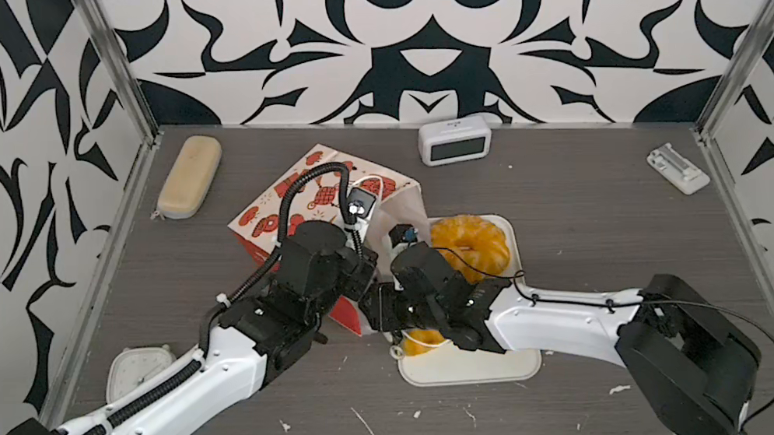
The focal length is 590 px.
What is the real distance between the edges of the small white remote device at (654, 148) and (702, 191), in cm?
11.9
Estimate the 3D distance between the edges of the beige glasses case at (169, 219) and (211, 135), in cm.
19.0
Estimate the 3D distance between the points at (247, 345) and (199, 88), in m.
0.771
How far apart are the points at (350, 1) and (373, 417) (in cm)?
70.0
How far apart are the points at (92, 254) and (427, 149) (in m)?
0.648
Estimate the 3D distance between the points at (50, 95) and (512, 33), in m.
0.801
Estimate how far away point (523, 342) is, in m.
0.645
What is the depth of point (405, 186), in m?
0.849
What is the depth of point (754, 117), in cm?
112.6
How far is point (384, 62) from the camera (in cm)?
115.7
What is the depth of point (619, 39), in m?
1.129
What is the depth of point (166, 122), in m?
1.267
